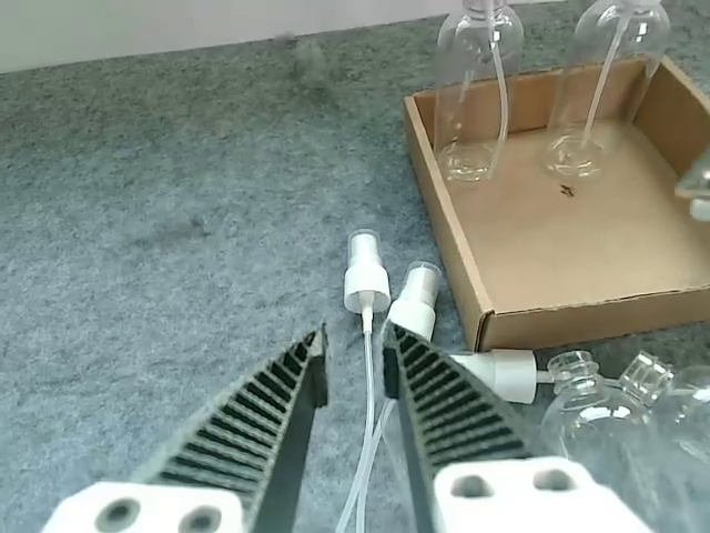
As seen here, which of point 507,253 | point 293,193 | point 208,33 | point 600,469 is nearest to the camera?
point 600,469

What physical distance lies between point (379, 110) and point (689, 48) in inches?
8.87

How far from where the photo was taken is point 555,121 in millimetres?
302

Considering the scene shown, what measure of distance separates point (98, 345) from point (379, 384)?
0.144 metres

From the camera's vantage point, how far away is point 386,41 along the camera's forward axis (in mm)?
394

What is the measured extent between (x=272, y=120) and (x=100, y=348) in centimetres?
18.5

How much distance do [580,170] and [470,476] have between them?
261 millimetres

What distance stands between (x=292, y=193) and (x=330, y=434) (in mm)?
149

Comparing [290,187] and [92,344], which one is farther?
[290,187]

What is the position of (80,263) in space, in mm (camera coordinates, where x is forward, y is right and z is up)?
(288, -156, 1)

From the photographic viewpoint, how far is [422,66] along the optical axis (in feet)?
1.217

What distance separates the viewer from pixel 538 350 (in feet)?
0.759

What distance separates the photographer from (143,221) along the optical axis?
0.995ft

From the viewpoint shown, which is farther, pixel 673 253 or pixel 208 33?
pixel 208 33

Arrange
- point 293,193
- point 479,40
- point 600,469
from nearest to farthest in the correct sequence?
point 600,469 → point 479,40 → point 293,193

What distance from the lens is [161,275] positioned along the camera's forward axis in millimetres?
278

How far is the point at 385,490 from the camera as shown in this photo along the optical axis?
204 millimetres

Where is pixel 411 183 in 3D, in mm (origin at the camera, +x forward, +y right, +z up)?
(303, 34, 50)

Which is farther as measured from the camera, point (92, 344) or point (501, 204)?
point (501, 204)

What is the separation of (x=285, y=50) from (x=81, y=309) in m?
0.250

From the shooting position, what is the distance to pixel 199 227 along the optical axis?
0.973 ft

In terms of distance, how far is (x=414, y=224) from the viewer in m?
0.284

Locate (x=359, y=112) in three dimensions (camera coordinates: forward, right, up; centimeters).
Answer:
(34.6, 0.4, 10.6)
